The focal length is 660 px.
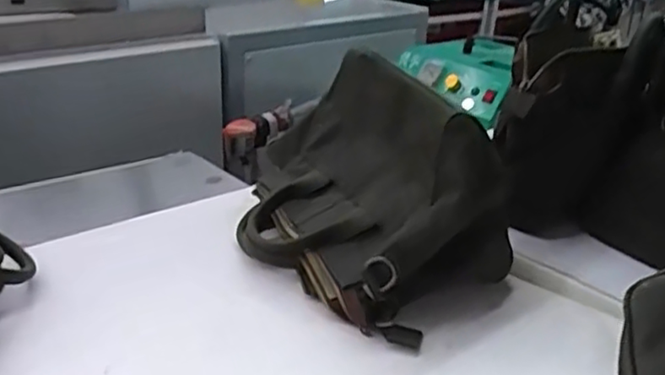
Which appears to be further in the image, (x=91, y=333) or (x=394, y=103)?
(x=394, y=103)

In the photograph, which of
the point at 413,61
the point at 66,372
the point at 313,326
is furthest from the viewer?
the point at 413,61

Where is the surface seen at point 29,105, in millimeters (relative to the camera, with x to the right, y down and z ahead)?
(-500, -135, 1096)

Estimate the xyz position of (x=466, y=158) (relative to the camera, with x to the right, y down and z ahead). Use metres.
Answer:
(0.113, -0.025, 0.560)

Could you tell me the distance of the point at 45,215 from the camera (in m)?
0.85

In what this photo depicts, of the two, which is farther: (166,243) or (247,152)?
(247,152)

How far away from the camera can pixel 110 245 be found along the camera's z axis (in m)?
0.68

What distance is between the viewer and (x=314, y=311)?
0.59m

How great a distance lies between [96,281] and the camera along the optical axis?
617 mm

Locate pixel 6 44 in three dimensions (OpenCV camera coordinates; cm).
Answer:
(-54.4, -23.9, 110.6)

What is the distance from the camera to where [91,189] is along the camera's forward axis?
892 millimetres

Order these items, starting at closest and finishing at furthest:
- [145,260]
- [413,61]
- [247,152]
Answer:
[145,260], [247,152], [413,61]

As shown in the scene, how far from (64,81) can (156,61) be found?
0.648 feet

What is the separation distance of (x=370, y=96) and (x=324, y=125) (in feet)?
0.23

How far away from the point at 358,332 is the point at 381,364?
1.84 inches

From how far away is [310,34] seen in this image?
1565 mm

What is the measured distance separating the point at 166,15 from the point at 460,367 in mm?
1003

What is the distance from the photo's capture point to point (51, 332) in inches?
21.53

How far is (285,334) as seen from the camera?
54.3 cm

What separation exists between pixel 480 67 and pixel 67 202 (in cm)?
91.5

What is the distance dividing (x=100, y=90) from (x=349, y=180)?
0.65 m

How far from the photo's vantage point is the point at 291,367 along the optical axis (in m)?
0.51
